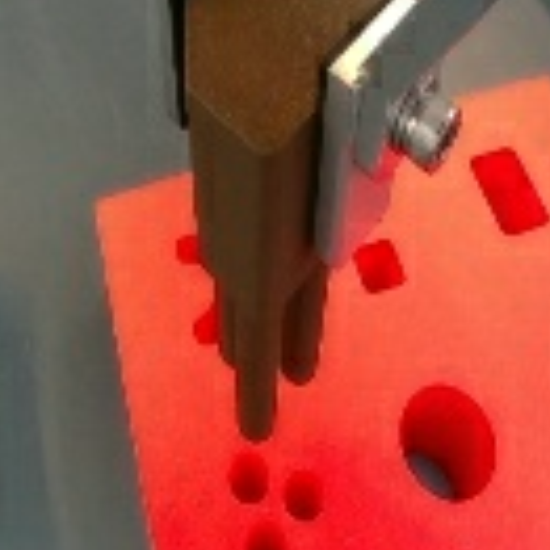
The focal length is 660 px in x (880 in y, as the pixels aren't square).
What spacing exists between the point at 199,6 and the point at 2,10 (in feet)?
1.078

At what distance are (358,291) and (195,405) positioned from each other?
76 mm

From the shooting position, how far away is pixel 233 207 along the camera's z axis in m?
0.129

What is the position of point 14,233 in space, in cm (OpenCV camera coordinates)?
(-13.6, -1.6, 33.4)

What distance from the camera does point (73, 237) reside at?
335 mm

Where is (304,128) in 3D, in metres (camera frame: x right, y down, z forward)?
(0.005, -0.020, 0.118)

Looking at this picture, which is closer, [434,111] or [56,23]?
[434,111]

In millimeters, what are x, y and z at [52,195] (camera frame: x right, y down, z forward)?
(-120, -32, 346)

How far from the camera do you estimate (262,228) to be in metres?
0.126

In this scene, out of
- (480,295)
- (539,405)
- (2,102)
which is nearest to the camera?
(539,405)

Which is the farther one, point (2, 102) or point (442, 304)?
point (2, 102)

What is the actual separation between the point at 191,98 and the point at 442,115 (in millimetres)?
45

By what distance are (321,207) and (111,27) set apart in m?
0.312

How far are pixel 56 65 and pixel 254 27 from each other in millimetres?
295

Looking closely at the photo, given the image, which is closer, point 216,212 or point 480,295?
point 216,212

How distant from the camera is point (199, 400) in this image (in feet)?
0.807

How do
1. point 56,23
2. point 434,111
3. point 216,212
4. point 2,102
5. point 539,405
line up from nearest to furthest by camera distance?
point 434,111
point 216,212
point 539,405
point 2,102
point 56,23

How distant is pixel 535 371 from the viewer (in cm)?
26.0

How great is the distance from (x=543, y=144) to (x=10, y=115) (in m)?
0.284

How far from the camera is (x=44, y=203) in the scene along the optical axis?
1.127 ft

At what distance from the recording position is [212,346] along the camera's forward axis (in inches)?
10.09

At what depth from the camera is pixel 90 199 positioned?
347mm

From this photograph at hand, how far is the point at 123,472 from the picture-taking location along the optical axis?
0.284 metres
